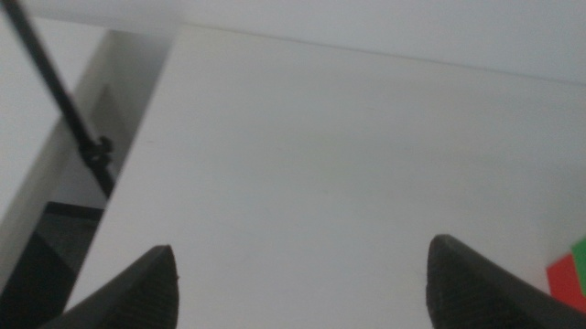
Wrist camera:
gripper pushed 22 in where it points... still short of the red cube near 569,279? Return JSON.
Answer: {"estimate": false}
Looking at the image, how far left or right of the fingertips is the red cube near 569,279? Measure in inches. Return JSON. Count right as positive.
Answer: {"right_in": 10.7}
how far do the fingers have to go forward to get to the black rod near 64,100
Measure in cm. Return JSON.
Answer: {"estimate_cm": 34.8}
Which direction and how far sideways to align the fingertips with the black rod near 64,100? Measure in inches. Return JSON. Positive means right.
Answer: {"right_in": -9.8}
